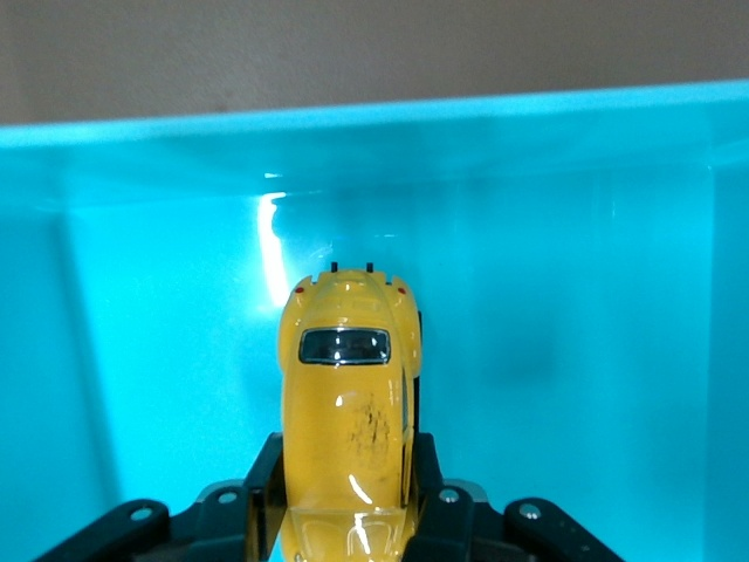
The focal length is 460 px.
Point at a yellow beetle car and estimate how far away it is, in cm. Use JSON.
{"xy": [349, 338], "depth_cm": 13.6}
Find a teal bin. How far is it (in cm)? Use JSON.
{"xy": [565, 231], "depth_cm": 18.6}
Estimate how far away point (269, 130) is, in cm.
10.2
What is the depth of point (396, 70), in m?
0.175
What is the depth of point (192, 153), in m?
0.117
